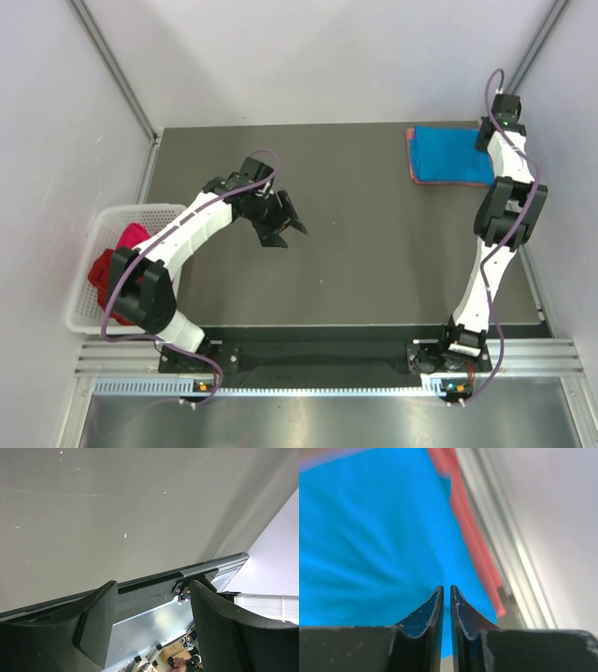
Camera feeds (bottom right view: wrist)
The depth of the point at 560,463 is 15.6 cm.
In camera coordinates, the point at 503,497 has a depth of 25.3 cm.
Along the optical axis, the point at 557,605 lies beyond the point at 486,610 by 5.4 cm.
The salmon pink t-shirt at pixel 468,525 has a depth from the camera of 20.4 cm.
The distance between the lens and the point at 566,471 is 15.4 cm.
In camera coordinates, the point at 554,490 has a depth of 17.3 cm.
